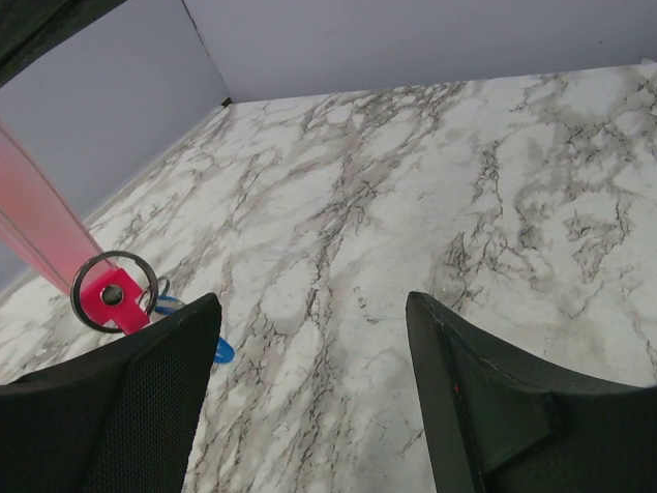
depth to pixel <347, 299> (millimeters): 324
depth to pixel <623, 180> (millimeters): 328
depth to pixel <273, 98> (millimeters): 770
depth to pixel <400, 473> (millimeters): 220
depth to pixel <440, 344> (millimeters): 105
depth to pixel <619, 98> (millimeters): 411
